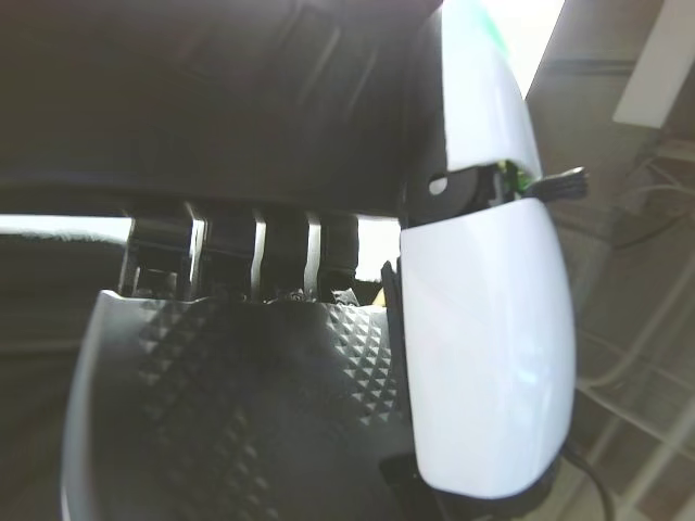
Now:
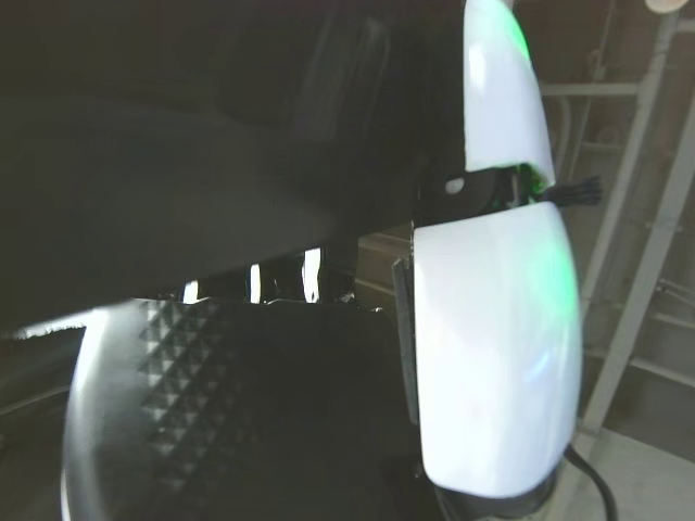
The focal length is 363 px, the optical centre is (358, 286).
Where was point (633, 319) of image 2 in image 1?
out of view
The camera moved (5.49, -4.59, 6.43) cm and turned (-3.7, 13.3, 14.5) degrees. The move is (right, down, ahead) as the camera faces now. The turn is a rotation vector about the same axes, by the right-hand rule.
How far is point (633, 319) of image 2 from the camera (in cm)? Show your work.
Match in image 1: out of view, so can't triangulate
Depth ≈ 192.6 cm
